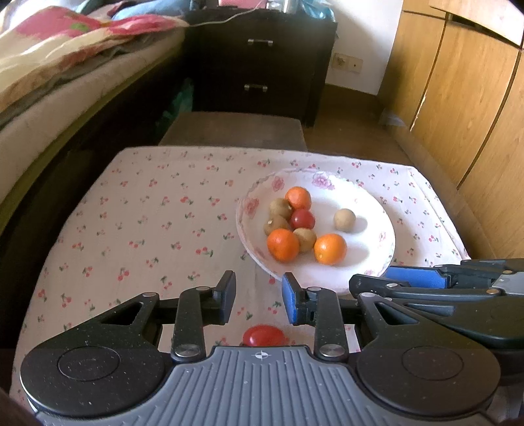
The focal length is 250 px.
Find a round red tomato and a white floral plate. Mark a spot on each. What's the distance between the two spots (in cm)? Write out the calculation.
Round red tomato: at (303, 218), depth: about 27.3 cm
White floral plate: at (370, 242), depth: about 27.8 cm
Difference across the image: about 9.1 cm
Depth difference = 27.8 - 27.3 = 0.5 cm
Total distance = sqrt(difference across the image^2 + depth difference^2) = sqrt(9.1^2 + 0.5^2) = 9.1 cm
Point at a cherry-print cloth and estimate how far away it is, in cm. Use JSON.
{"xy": [153, 225], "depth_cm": 27.8}
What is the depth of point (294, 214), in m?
0.277
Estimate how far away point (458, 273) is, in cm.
12.7
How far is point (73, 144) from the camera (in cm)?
28.6
